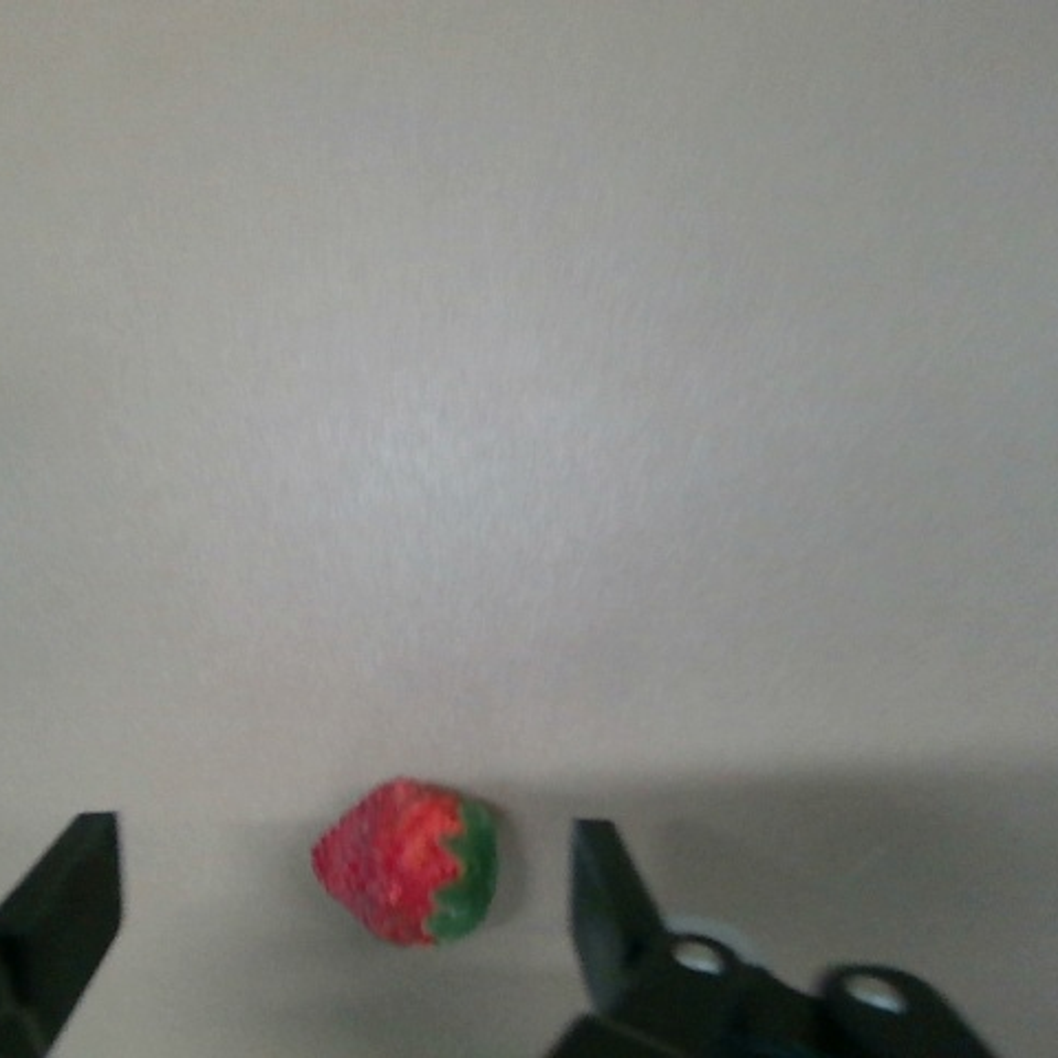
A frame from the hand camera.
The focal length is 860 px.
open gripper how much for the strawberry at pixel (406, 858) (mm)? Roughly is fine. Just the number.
35
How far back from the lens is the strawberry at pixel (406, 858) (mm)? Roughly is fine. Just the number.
176
